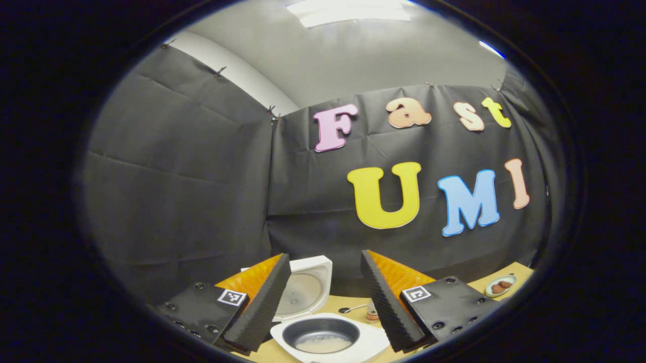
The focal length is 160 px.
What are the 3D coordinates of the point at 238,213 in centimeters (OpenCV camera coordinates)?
(-44.1, 17.2, 74.8)

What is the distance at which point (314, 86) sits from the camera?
210.0 centimetres

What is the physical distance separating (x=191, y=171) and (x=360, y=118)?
954 millimetres

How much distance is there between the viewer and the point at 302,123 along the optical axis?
105.3cm

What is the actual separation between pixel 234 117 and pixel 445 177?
1.204 m

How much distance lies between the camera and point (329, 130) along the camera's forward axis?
3.081 feet

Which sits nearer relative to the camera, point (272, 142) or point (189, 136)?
point (189, 136)

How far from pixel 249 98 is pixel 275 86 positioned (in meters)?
1.539

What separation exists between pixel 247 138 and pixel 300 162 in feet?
1.257

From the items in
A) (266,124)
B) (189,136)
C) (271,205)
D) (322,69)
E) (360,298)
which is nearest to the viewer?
(189,136)

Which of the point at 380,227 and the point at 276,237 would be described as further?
the point at 276,237

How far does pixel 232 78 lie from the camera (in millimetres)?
1235

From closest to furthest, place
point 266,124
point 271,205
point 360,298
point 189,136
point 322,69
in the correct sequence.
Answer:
point 189,136 < point 360,298 < point 271,205 < point 266,124 < point 322,69

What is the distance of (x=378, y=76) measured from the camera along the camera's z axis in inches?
67.71

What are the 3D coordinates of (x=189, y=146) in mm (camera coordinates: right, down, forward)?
(-595, -188, 511)

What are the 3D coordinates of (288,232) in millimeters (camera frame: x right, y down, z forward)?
(-191, 306, 840)

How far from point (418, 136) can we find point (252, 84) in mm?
2029

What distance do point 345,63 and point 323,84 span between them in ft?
1.839

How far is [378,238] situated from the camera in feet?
2.196

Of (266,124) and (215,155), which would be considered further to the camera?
(266,124)

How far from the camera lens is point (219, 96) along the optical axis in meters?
0.664

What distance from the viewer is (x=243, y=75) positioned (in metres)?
1.385

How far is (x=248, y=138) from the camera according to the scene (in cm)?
89.9
